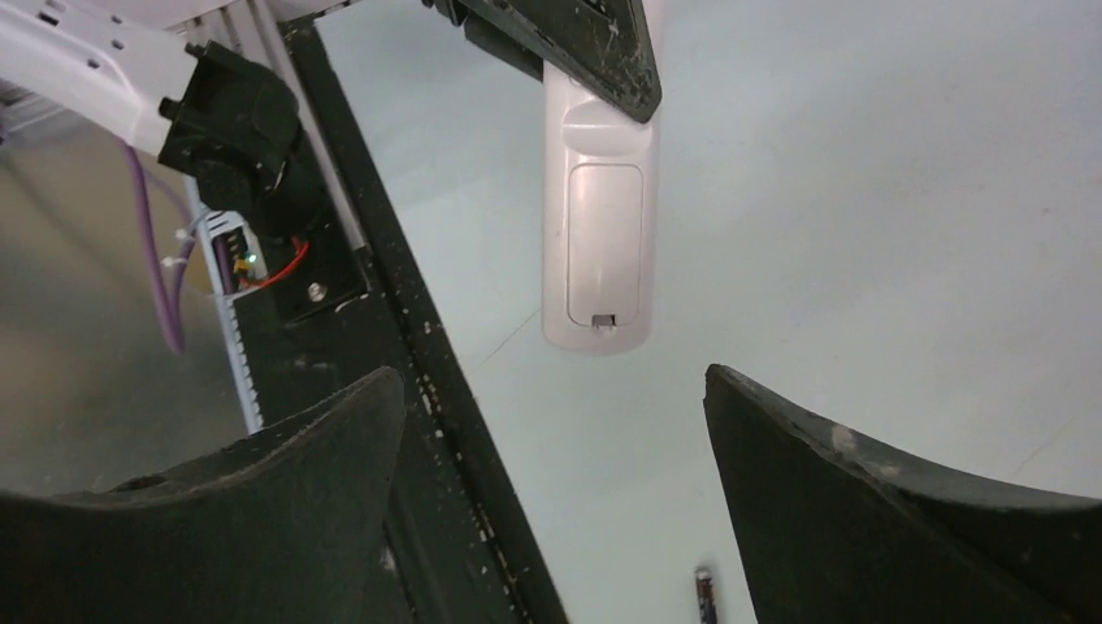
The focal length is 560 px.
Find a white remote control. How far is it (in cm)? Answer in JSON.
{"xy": [602, 146], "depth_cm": 20.4}
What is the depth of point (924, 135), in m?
0.46
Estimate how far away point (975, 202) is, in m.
0.43
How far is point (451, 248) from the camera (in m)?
0.46
